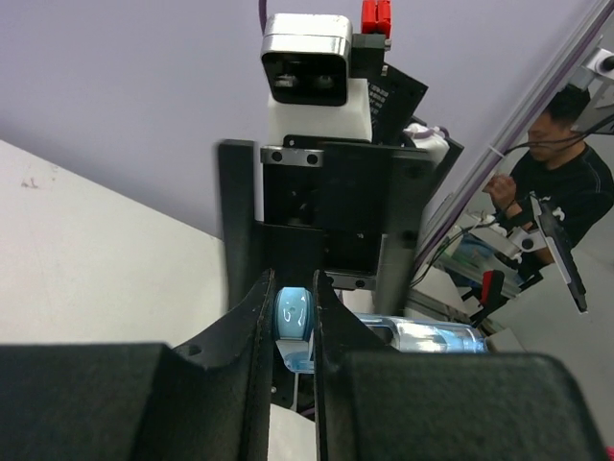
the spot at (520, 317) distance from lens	264.2cm
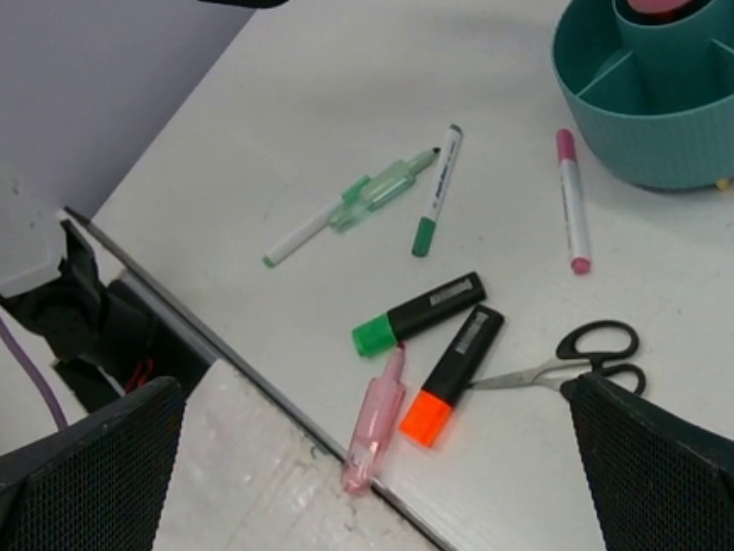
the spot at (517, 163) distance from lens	52.0cm
